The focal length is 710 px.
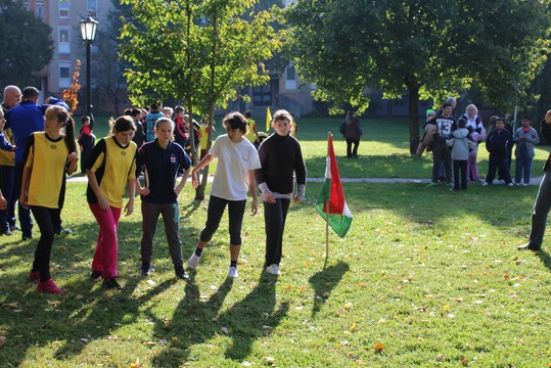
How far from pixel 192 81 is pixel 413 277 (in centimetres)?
685

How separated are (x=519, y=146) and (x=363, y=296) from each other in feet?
36.0

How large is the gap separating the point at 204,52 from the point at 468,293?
7.86 m

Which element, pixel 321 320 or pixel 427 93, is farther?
pixel 427 93

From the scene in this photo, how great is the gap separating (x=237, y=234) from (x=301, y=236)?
283 cm

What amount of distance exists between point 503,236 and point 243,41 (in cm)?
617

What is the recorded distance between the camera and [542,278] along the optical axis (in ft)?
26.5

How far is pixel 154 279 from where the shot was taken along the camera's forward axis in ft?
25.7

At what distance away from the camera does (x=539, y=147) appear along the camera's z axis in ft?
109

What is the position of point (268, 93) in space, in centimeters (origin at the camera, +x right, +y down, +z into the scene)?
(-67, -852, 6693)

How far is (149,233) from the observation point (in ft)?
25.4

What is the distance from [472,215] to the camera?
12.6m

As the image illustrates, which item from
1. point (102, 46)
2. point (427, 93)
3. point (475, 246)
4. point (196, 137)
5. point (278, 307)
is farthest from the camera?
point (102, 46)

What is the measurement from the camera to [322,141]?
37720mm

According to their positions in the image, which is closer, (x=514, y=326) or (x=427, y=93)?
(x=514, y=326)

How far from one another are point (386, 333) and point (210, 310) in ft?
5.60

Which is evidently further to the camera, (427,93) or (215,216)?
(427,93)

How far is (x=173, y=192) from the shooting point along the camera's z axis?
25.2 feet

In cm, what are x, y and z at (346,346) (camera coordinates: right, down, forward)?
(58, 134, 587)

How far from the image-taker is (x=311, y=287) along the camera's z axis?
7721 millimetres

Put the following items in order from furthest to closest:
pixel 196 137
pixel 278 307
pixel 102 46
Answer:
1. pixel 102 46
2. pixel 196 137
3. pixel 278 307

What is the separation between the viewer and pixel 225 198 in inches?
308

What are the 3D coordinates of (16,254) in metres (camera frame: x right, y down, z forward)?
(-3.20, 0.87, 8.84)
